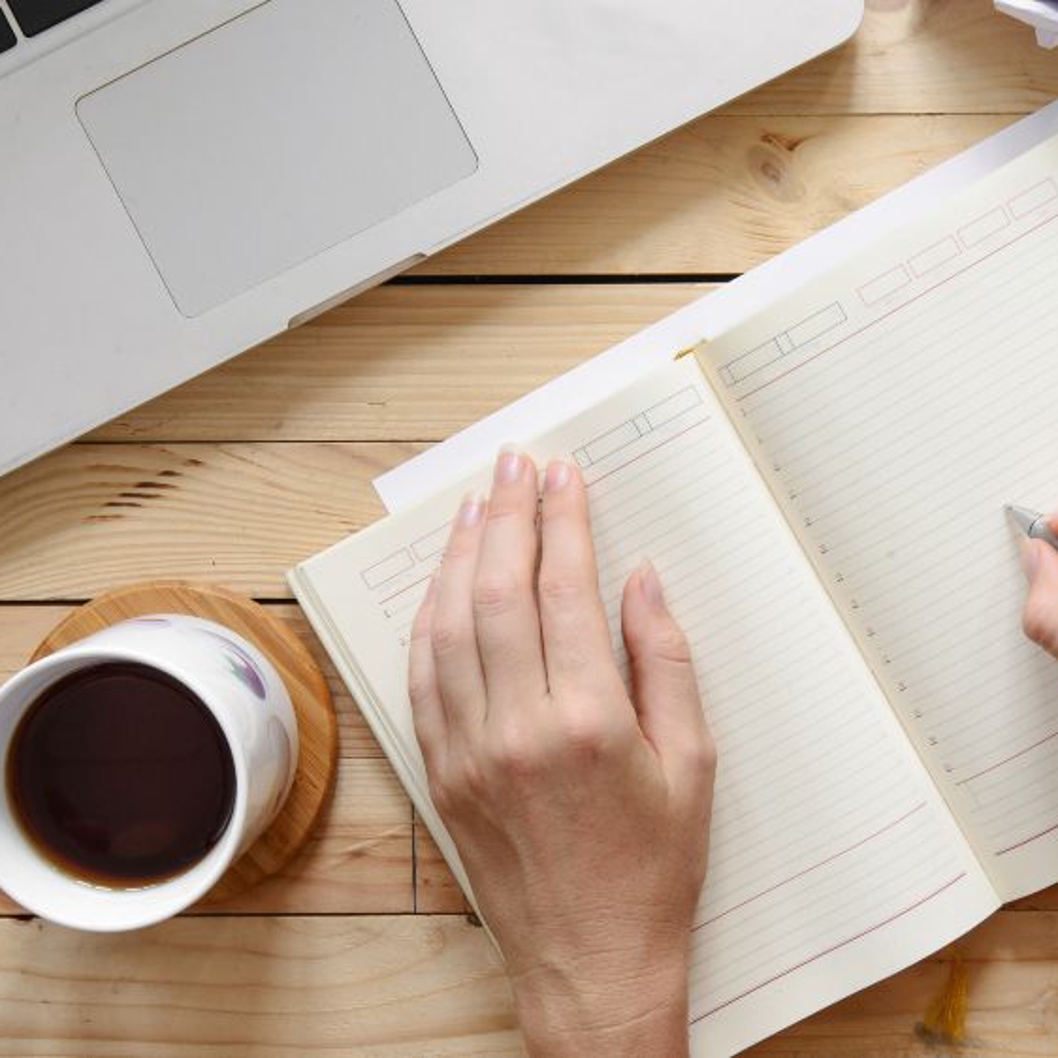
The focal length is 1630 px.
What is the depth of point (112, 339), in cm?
52.6
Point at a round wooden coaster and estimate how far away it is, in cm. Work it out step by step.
Location: (294, 682)
Endpoints: (155, 580), (313, 829)
Span in the image = sqrt((313 - 155)^2 + (829 - 580)^2) = 295 px
Physical span ≈ 9.9 cm
Distance = focal length * physical span / span in the image = 1630 * 9.9 / 295 = 54.7 cm
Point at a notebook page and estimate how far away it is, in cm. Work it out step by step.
Location: (979, 432)
Endpoints: (979, 183), (1013, 895)
Span in the image = sqrt((1013 - 979)^2 + (895 - 183)^2) = 713 px
Physical span ≈ 23.4 cm
Distance = focal length * physical span / span in the image = 1630 * 23.4 / 713 = 53.5 cm
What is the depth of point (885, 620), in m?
0.538
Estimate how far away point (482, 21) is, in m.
0.518
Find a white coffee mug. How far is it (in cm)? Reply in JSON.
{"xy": [12, 848], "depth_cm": 47.9}
